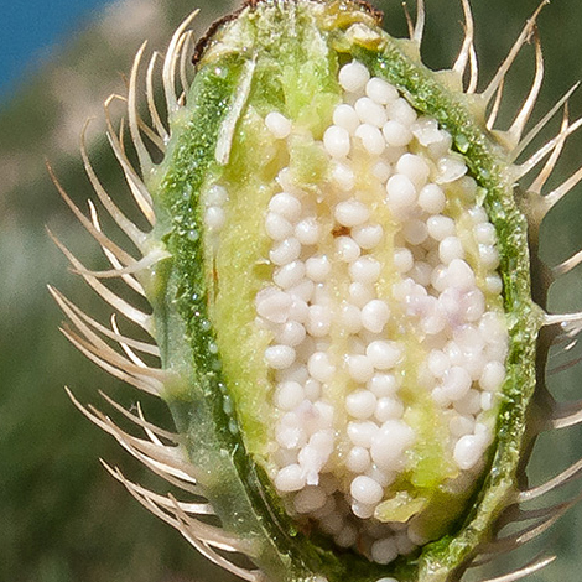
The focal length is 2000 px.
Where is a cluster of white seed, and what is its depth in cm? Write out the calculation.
Pixel: (375, 317)
Endpoints: (372, 559), (383, 79)
Apparent span = √((383 - 372)² + (559 - 79)²) = 480 px
Real span ≈ 1.1 cm
Distance = focal length · real span / apparent span = 2000 · 1.1 / 480 = 4.6 cm
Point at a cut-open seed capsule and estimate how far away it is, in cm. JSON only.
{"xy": [336, 297], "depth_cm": 4.4}
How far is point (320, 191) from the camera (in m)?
0.04
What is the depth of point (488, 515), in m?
0.04
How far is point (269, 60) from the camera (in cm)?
4.4
